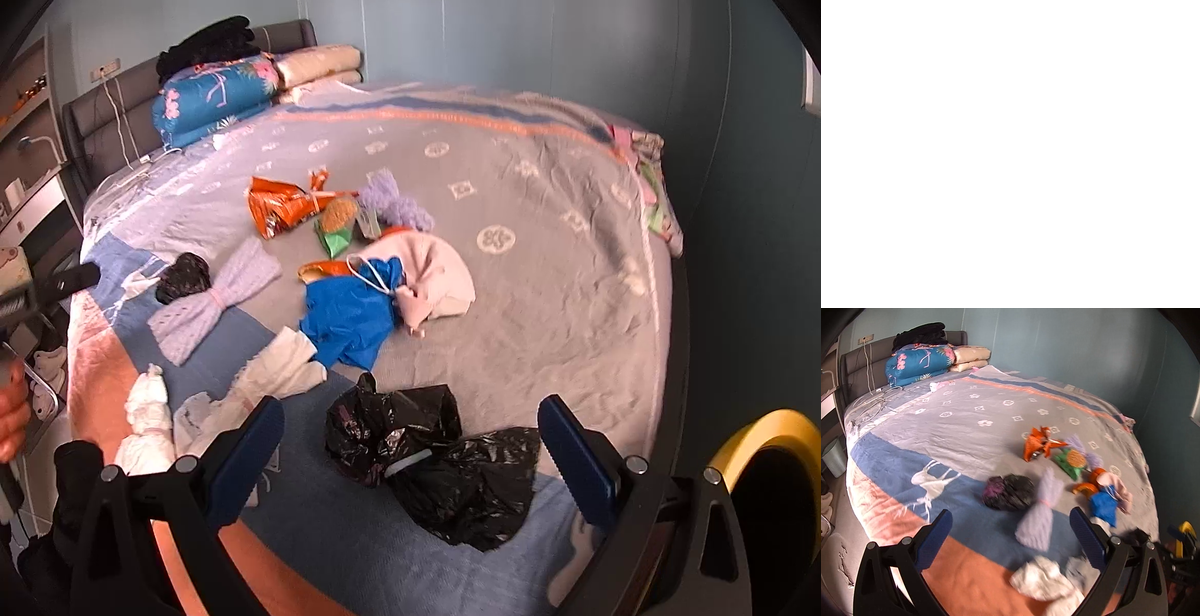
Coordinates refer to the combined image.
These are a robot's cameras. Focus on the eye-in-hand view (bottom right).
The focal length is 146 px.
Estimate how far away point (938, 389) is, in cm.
63.7
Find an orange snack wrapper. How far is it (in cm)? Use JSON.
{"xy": [1038, 445], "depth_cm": 33.0}
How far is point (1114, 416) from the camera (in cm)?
63.6
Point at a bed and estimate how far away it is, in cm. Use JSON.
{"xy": [968, 421], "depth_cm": 44.8}
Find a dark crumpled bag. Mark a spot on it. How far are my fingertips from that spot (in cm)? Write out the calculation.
Where the fingertips would meet: at (1010, 506), depth ≈ 13.1 cm
Dark crumpled bag: at (1008, 491), depth ≈ 21.7 cm
Forward = object depth - fingertip depth = 21.7 - 13.1 = 8.6 cm
Right of the fingertips ≈ -0.3 cm
Down from the fingertips ≈ -0.1 cm
Distance = √(forward² + right² + down²) = √(8.6² + (-0.3)² + (-0.1)²) = 8.6 cm
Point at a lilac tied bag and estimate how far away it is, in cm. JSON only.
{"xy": [1041, 512], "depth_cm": 20.9}
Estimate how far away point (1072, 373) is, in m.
1.259
